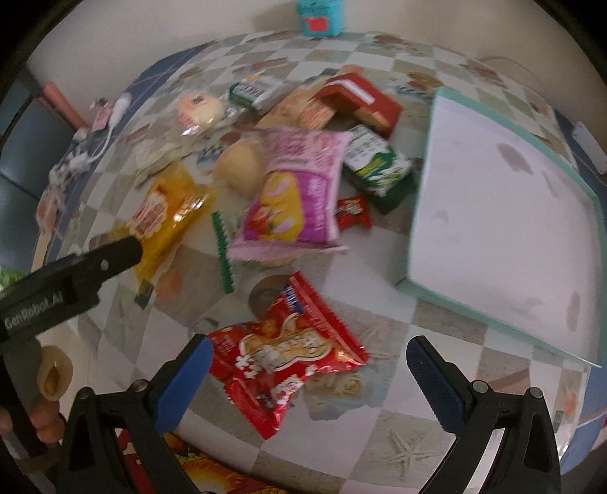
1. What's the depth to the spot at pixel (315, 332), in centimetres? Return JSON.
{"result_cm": 12.7}
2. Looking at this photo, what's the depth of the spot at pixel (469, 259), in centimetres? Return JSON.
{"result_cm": 15.0}
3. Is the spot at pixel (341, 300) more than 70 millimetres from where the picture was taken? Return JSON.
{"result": true}
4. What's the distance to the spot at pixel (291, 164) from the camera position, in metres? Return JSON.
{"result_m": 0.124}
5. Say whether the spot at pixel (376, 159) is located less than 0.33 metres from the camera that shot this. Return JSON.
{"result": true}
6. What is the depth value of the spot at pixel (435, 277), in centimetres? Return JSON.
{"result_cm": 15.1}
